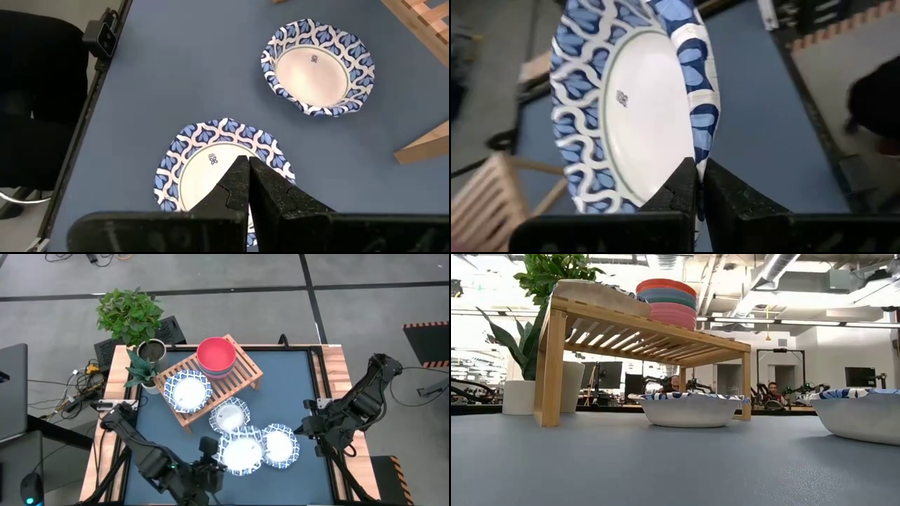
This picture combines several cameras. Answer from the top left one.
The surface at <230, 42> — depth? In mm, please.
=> Approximately 420 millimetres.
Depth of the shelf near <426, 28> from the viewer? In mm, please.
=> Approximately 254 millimetres.
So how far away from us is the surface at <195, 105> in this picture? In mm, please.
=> Approximately 367 millimetres.
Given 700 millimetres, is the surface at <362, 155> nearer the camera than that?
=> Yes.
